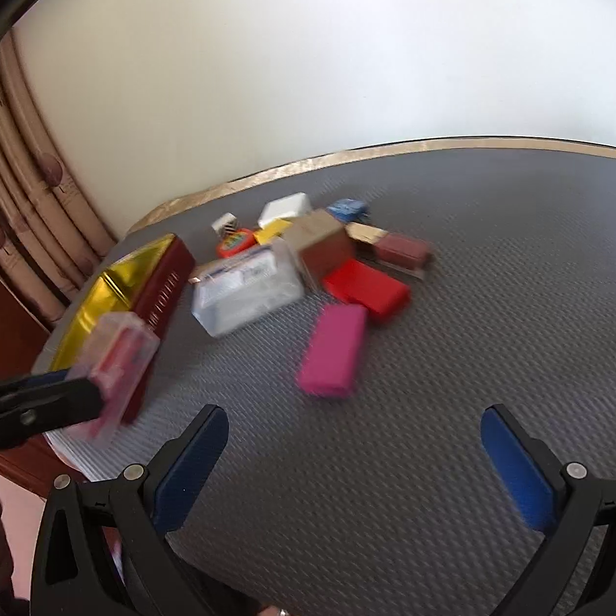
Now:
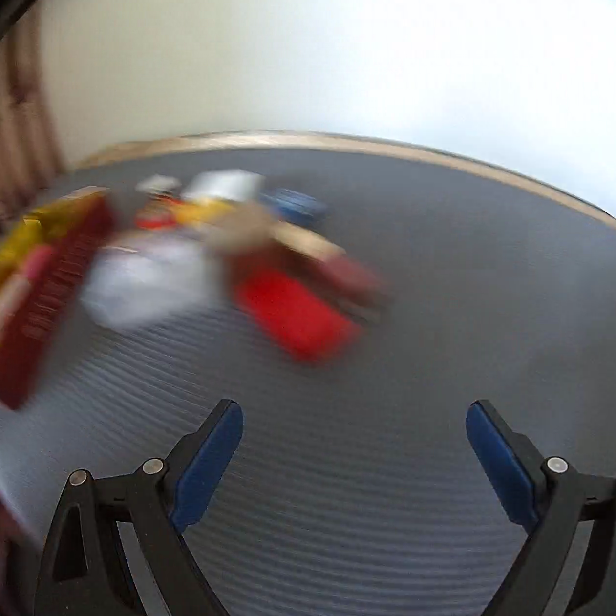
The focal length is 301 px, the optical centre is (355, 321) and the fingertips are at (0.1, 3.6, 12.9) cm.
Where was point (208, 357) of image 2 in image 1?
[293, 341]
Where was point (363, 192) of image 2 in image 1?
[400, 187]
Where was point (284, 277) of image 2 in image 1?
[356, 263]
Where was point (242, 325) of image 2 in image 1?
[323, 307]
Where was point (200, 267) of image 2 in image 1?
[282, 272]
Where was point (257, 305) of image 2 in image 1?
[339, 287]
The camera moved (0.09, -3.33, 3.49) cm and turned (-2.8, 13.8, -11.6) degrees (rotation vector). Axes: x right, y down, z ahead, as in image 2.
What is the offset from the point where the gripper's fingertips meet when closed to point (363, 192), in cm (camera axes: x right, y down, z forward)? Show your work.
In image 1: (400, 187)
Lens distortion: too large to triangulate
Depth ≈ 28.3 cm
Right of the camera ≈ 0.7 cm
Down from the camera ≈ -12.9 cm
Offset = (right, down, depth) − fingertips = (0.7, -12.9, 28.3) − (0.1, 3.6, 12.9) = (0.6, -16.5, 15.4) cm
If I closed now, would that point be between the fingertips? no
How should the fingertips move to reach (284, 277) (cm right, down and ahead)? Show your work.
In image 1: (356, 263)
Lens distortion: small
Corrected for the turn = (356, 263) rotated by (2.8, -13.8, 11.6) degrees = (296, 240)
Parallax in y = 240 − 277 = -37 px
Pixels from centre = 240 − 321 = -81 px
Depth = (focal length × move down − pixels from centre × move ahead) ÷ parallax = (301 × (-3.33) − (-81) × 3.49) ÷ (-37) = (-1002.33 − (-282.69)) ÷ (-37) = -719.64 ÷ (-37) = 19.4 cm
Right of the camera ≈ -4.8 cm
Down from the camera ≈ -2.9 cm
Offset = (right, down, depth) − fingertips = (-4.8, -2.9, 19.4) − (0.1, 3.6, 12.9) = (-4.9, -6.5, 6.5) cm
If I closed now, would that point be between the fingertips? no
